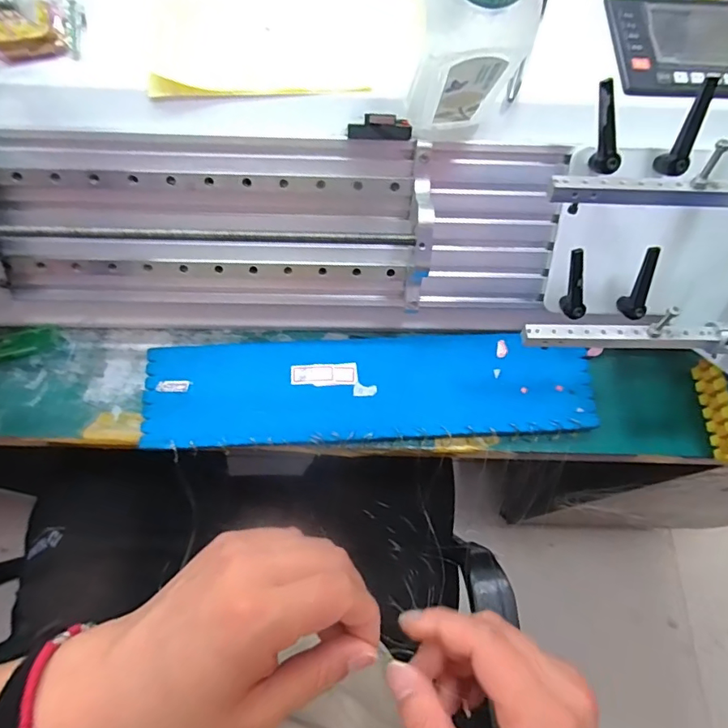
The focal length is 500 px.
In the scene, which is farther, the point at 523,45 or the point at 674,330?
the point at 523,45

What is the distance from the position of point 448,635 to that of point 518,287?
0.850 ft

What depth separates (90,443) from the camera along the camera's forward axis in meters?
0.385

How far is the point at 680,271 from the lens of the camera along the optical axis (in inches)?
14.85

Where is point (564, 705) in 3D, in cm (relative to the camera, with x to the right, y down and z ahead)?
(8.9, 15.2, 22.2)

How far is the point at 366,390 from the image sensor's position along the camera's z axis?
1.262 feet

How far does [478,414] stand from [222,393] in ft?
0.644

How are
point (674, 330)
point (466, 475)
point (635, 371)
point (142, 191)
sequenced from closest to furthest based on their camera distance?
point (674, 330) → point (142, 191) → point (635, 371) → point (466, 475)

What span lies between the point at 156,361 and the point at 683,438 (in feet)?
1.388

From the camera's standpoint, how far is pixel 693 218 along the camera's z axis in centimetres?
36.7

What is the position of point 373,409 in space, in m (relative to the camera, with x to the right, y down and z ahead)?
(0.007, 0.035, 0.381)

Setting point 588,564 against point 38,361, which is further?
point 588,564

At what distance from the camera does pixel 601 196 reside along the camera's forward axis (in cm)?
26.4

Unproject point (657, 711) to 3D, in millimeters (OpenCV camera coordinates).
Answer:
(572, 676, 974)

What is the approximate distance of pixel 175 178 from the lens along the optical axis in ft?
1.066

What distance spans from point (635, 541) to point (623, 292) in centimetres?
84.0

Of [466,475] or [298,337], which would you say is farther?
[466,475]

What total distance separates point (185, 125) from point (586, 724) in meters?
0.412

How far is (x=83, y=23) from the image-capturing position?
0.350m

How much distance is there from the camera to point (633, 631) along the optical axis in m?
1.008

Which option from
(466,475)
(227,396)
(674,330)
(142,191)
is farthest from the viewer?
(466,475)

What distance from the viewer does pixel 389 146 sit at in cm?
34.5

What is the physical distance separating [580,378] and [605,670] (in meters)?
0.893
